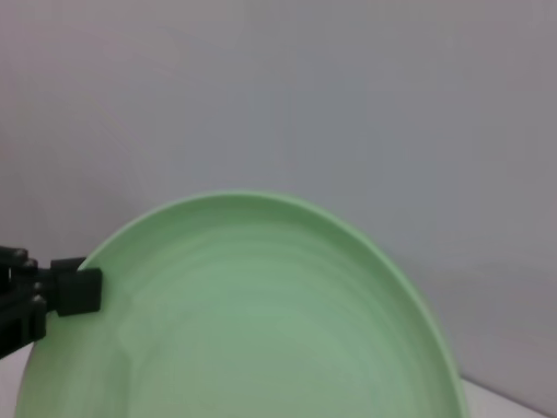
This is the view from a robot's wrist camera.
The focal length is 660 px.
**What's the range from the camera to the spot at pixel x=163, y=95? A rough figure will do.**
22 in

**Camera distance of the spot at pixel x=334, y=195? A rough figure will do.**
19 in

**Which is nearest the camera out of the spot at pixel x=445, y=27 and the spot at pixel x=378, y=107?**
the spot at pixel x=445, y=27

